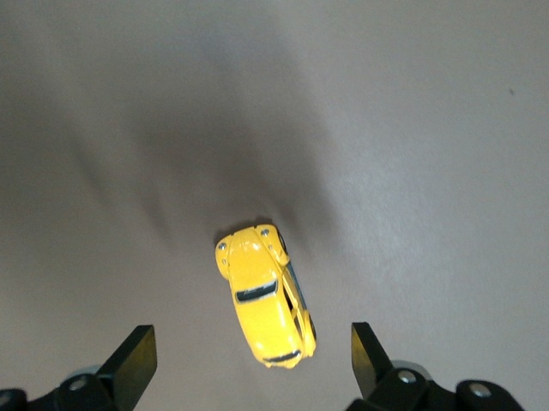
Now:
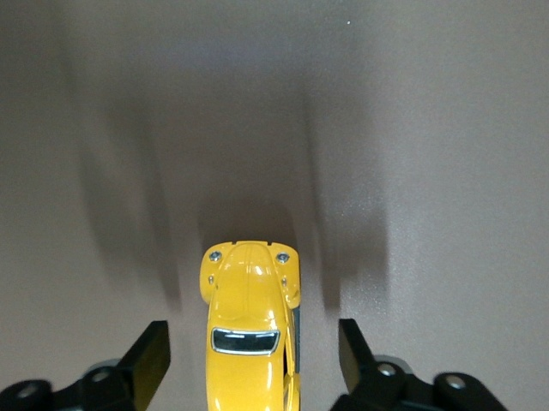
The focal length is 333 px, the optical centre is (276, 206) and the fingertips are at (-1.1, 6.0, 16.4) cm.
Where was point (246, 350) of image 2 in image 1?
[258, 296]
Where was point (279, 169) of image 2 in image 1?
[247, 176]
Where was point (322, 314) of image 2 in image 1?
[304, 263]
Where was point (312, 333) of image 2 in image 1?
[303, 278]
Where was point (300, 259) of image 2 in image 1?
[278, 230]
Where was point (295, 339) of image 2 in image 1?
[295, 286]
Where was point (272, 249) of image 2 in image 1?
[257, 230]
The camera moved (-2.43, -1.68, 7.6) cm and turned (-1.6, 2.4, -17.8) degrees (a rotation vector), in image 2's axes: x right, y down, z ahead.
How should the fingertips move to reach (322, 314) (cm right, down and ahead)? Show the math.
In image 1: (304, 263)
Lens distortion: small
Without the rotation = (304, 263) rotated by (1.6, -2.4, 17.8) degrees = (273, 257)
Disparity in y = 257 - 314 = -57 px
Pixels from centre = 257 - 206 = 51 px
Depth = (focal length × move down - pixels from centre × move ahead) / disparity = (333 × (-1.68) - 51 × 7.6) / (-57) = (-559.44 - 387.6) / (-57) = -947.04 / (-57) = 16.6 cm
Right of the camera = (x - centre x) × depth / focal length = (322 - 276) × 16.6 / 333 = 2.3 cm
Down from the camera = (y - centre y) × depth / focal length = (314 - 206) × 16.6 / 333 = 5.4 cm
Offset = (right, down, depth) - fingertips = (2.3, 5.4, 16.6) - (-1.1, 6.0, 16.4) = (3.4, -0.6, 0.2) cm
Would closing now pinch that exact spot? maybe
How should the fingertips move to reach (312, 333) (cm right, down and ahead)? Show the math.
In image 1: (303, 278)
Lens distortion: small
Without the rotation = (303, 278) rotated by (1.6, -2.4, 17.8) degrees = (267, 271)
Disparity in y = 271 - 333 = -62 px
Pixels from centre = 271 - 206 = 65 px
Depth = (focal length × move down - pixels from centre × move ahead) / disparity = (333 × (-1.68) - 65 × 7.6) / (-62) = (-559.44 - 494) / (-62) = -1053.44 / (-62) = 17.0 cm
Right of the camera = (x - centre x) × depth / focal length = (312 - 276) × 17.0 / 333 = 1.8 cm
Down from the camera = (y - centre y) × depth / focal length = (333 - 206) × 17.0 / 333 = 6.5 cm
Offset = (right, down, depth) - fingertips = (1.8, 6.5, 17.0) - (-1.1, 6.0, 16.4) = (2.9, 0.5, 0.6) cm
Would closing now pinch that exact spot? maybe
